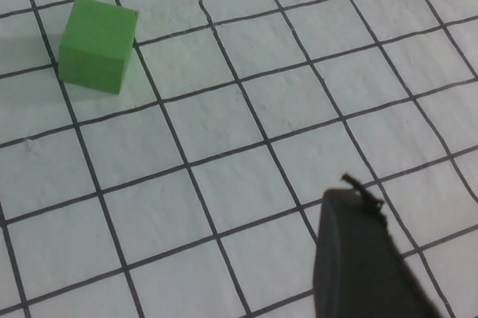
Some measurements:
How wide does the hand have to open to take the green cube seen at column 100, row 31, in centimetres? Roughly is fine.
Probably around 4 cm.
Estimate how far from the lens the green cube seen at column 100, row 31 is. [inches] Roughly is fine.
Around 14 in.
